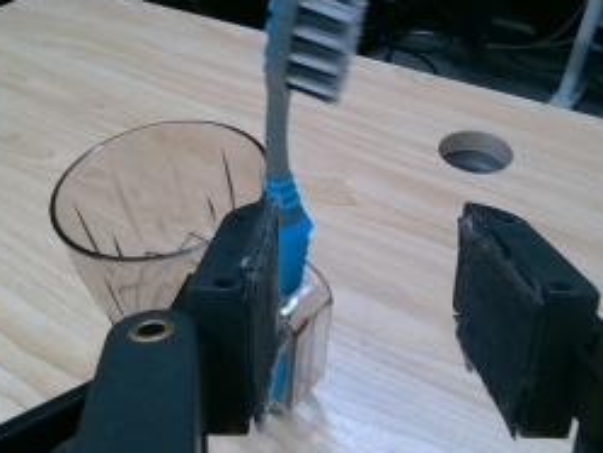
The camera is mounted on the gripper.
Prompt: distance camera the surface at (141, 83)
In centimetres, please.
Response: 45.6 cm

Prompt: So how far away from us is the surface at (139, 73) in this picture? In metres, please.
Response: 0.468 m

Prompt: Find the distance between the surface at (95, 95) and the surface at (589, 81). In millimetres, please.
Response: 1708 mm

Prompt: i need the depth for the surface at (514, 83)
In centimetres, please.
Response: 171.1 cm

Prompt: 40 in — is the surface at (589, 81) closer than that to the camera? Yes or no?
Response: No

